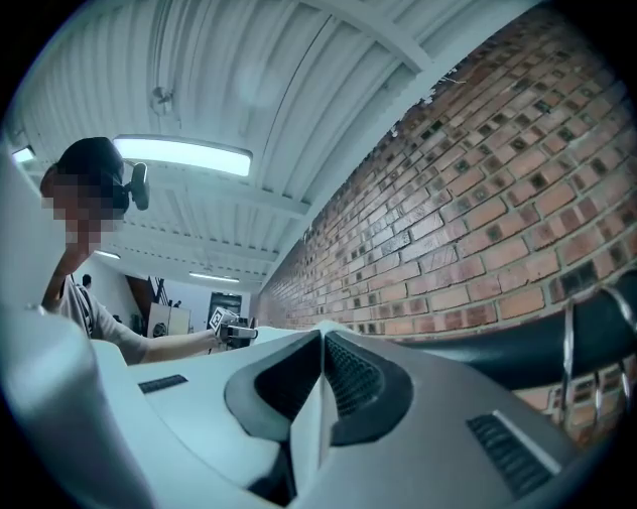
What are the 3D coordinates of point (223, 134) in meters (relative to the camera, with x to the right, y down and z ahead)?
(-0.811, -1.019, 0.968)

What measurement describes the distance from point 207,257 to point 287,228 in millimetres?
2277

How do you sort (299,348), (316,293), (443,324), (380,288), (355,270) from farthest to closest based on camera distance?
(316,293) > (355,270) > (380,288) > (443,324) > (299,348)

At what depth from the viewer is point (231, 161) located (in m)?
0.841

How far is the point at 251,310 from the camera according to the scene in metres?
4.213

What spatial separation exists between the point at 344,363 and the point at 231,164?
3.926 ft

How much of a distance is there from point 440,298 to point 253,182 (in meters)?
1.798

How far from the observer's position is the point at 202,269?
3404 mm

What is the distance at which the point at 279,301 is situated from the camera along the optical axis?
1993 mm

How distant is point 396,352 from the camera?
6.9cm

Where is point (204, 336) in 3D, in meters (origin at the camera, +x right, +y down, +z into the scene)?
(-0.354, 0.251, 0.369)

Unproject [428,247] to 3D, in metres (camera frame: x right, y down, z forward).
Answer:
(0.354, -0.023, 0.422)

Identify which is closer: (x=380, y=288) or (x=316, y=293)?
(x=380, y=288)

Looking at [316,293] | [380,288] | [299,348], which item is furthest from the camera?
[316,293]

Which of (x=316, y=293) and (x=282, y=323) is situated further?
(x=282, y=323)

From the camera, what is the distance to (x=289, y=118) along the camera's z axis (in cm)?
93.8

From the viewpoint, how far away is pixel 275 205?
5.267ft

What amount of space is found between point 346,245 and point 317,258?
35.0 cm

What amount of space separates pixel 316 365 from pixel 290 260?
1766 millimetres

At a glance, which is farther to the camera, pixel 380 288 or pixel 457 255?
pixel 380 288

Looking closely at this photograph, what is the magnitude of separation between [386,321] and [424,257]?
268 mm

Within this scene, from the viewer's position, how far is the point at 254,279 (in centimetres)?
378.8

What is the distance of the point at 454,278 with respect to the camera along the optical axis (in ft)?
1.096
